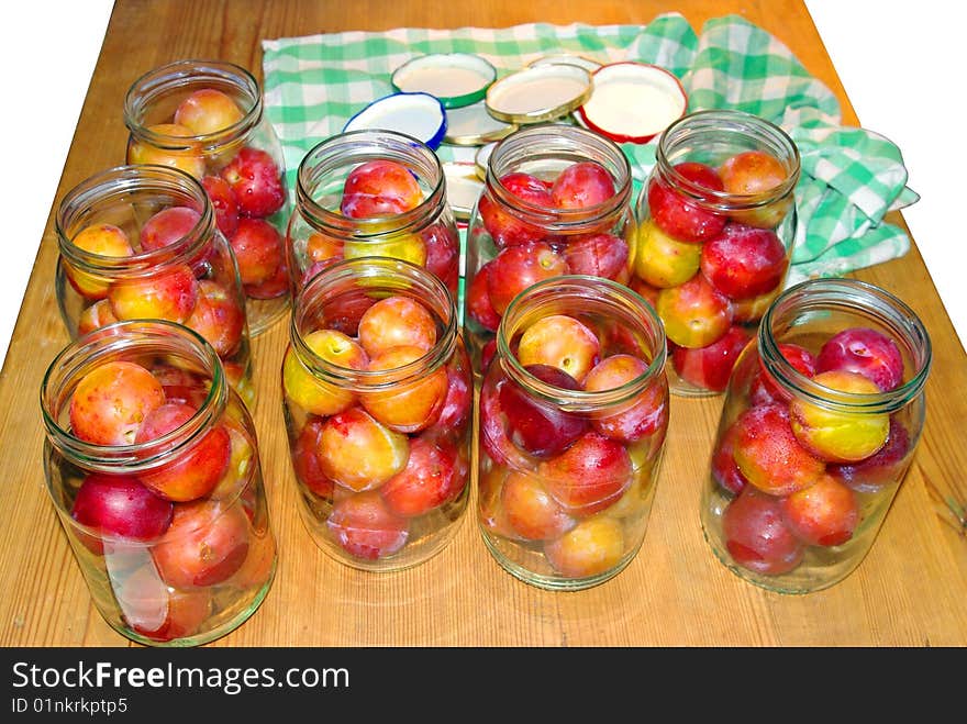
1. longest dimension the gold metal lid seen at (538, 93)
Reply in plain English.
The longest side of the gold metal lid seen at (538, 93) is approximately 0.08 metres.
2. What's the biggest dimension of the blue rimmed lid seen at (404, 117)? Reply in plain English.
The overall length of the blue rimmed lid seen at (404, 117) works out to 0.07 metres.
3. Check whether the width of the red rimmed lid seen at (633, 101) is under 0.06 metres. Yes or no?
no
